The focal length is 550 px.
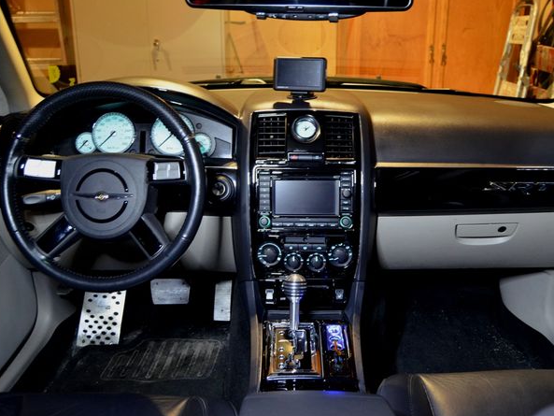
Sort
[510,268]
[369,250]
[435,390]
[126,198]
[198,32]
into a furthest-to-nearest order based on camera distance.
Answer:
[198,32]
[510,268]
[369,250]
[126,198]
[435,390]

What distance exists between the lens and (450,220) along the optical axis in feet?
6.72

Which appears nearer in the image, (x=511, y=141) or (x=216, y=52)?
(x=511, y=141)

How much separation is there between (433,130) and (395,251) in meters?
0.50

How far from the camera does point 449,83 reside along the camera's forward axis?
5.69 meters

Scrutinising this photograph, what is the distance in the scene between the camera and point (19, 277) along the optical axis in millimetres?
2259

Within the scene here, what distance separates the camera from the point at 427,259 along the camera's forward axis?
220cm

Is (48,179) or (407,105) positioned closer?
(48,179)

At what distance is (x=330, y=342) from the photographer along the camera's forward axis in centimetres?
178

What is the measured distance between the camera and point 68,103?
1498 millimetres

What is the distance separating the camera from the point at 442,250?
7.07 ft

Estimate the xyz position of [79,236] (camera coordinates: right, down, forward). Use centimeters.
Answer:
(-56, 8, 160)

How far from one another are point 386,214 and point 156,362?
49.8 inches

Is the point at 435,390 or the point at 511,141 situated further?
the point at 511,141

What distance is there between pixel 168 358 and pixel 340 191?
1.25 metres

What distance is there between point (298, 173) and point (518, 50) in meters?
2.61

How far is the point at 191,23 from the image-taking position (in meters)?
5.12

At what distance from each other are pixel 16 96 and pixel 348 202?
1324 millimetres

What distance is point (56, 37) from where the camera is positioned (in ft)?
15.1

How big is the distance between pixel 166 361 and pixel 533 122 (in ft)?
6.07

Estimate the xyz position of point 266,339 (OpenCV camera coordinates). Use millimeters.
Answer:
(-33, 437, 1826)

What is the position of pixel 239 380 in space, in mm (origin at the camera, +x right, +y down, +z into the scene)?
(-149, 691, 2219)

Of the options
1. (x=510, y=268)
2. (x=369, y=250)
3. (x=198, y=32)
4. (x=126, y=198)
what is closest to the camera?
(x=126, y=198)
